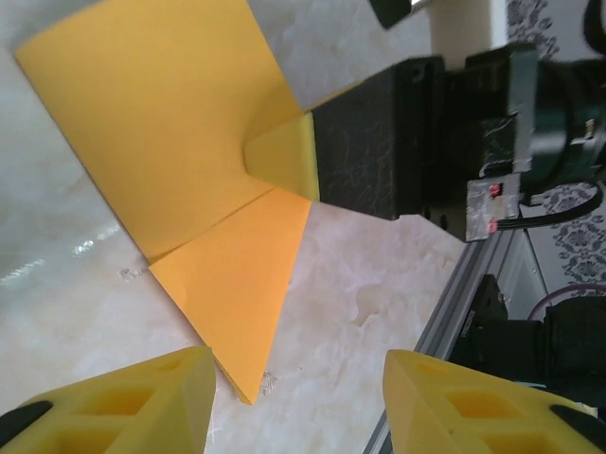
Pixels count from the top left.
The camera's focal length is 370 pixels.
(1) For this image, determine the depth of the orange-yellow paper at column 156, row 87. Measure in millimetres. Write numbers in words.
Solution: one hundred fifty-nine millimetres
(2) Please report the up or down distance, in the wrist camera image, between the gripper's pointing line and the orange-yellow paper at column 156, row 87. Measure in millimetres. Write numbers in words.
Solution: fifty-seven millimetres up
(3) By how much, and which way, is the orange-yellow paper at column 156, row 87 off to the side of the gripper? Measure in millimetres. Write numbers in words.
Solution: sixty-two millimetres left
